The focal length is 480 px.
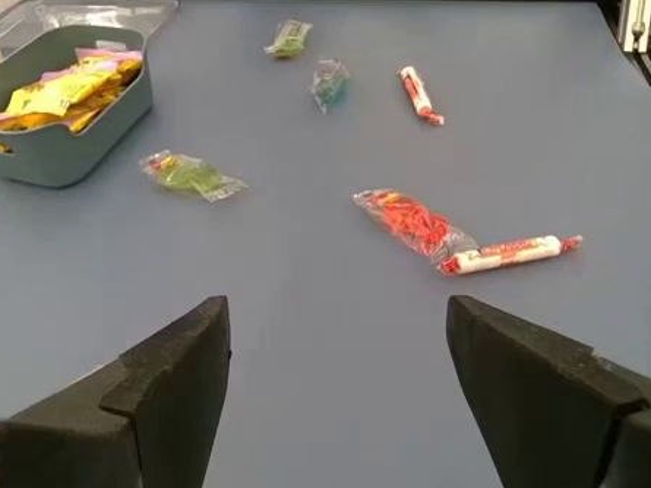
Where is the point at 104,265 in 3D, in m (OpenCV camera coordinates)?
(-0.142, 0.014, 0.294)

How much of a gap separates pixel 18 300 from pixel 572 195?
0.364 metres

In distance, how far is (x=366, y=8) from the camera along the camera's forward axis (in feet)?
1.763

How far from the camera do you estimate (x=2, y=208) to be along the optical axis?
33.2cm

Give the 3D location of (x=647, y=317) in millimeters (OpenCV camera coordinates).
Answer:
(173, 40, 265)

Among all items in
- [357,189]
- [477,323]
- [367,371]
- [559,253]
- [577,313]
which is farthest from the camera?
[357,189]

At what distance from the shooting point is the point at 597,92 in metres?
0.411

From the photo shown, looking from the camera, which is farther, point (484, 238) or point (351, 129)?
point (351, 129)

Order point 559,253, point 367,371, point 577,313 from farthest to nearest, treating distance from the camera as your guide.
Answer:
point 559,253 > point 577,313 > point 367,371

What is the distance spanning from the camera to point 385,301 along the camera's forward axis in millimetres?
273

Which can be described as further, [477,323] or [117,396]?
[477,323]

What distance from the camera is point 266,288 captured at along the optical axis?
0.280 metres

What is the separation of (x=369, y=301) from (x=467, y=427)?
0.082m

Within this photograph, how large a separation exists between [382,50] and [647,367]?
1.161ft

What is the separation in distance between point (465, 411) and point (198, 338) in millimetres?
186

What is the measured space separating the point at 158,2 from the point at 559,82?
44.0cm

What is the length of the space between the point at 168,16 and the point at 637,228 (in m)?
0.506

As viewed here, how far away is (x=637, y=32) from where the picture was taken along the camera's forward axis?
46.4 cm

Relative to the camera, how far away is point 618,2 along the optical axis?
50.0 centimetres

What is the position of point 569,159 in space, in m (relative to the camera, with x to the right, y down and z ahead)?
(0.175, -0.061, 0.353)

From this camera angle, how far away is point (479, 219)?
31.5 centimetres

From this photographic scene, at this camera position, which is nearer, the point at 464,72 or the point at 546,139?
the point at 546,139

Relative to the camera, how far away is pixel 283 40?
466 mm
